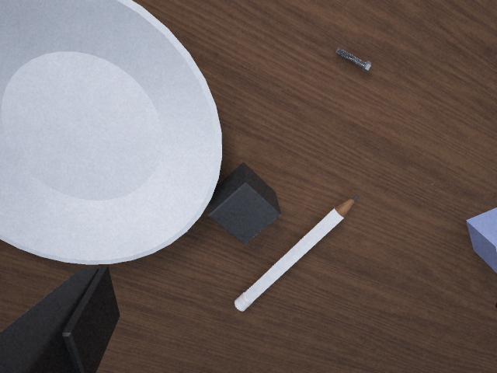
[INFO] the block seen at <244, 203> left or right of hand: Left.
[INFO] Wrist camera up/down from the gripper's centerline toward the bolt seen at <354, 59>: Up.
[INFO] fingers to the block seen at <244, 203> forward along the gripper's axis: 3.7 inches.
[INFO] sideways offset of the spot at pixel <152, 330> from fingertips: Left: 3.3 inches.
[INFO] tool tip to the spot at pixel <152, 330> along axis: 4.8 inches.
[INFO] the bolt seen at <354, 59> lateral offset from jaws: Right: 1.6 inches.
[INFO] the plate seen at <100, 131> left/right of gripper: Left.
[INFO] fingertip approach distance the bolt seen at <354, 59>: 4.7 inches.
